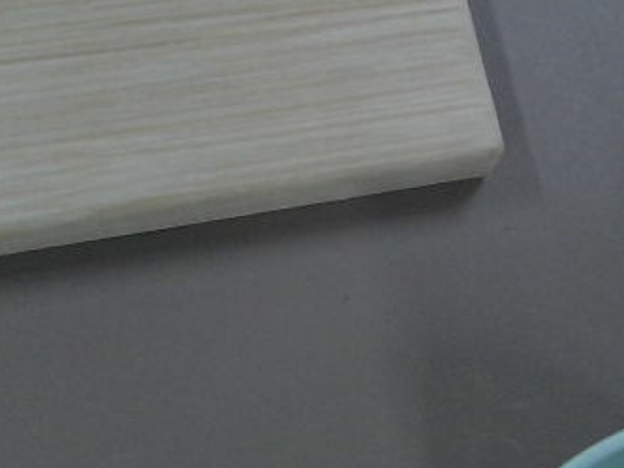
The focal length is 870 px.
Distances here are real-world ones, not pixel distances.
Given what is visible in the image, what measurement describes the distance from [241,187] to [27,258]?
0.055 meters

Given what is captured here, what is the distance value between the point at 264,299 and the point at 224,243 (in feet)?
0.057

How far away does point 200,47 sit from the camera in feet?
0.710

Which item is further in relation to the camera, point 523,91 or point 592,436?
point 523,91

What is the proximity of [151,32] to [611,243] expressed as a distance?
0.129 meters

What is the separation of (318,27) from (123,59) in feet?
0.157

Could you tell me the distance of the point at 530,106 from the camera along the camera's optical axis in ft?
0.770

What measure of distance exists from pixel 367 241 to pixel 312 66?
0.046 meters

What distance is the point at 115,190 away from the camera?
0.206 m

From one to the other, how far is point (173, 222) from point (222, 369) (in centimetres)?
3.7

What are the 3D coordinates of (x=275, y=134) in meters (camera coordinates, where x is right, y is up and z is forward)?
(-0.009, 0.024, 0.212)

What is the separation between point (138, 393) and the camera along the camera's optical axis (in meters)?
0.210

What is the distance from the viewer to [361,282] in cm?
21.9

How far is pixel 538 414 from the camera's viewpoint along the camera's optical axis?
0.696 feet

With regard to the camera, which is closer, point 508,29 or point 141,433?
point 141,433

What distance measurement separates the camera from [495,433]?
211 millimetres

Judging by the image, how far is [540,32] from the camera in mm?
241

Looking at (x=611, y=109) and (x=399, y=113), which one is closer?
(x=399, y=113)

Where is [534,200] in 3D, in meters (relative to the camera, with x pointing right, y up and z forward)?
(0.059, 0.009, 0.227)

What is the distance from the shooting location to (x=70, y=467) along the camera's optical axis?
0.205m

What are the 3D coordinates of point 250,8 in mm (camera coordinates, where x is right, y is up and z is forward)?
(-15, 56, 220)
